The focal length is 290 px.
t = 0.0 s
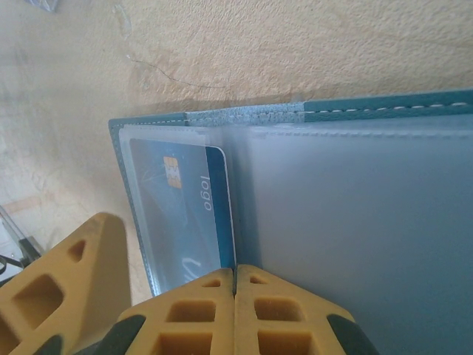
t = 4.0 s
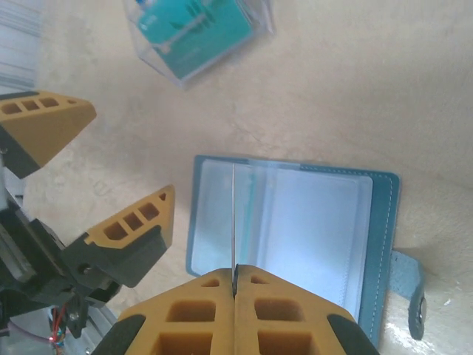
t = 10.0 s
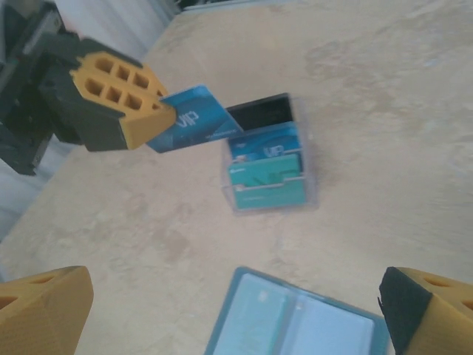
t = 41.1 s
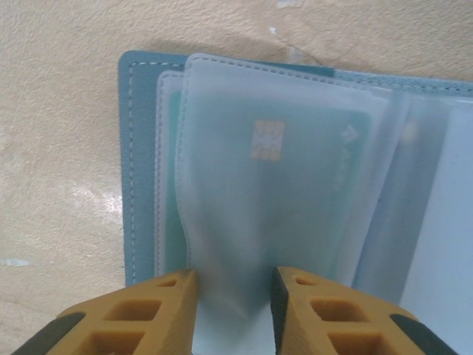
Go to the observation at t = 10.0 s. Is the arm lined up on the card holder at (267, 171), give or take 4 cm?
no

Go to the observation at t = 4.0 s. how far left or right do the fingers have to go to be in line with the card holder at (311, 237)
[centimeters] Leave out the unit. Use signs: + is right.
4.6

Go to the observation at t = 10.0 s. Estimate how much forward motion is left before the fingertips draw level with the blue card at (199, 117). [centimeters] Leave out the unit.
13.2

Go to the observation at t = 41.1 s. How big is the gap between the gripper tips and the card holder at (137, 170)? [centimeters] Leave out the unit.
4.7

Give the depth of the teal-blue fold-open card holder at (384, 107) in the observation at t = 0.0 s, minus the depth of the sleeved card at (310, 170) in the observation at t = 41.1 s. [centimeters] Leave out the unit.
-2.1

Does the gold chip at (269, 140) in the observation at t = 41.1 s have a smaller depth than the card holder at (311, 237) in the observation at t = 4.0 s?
yes

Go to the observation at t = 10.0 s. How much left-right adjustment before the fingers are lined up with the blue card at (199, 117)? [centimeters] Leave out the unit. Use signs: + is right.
-2.7

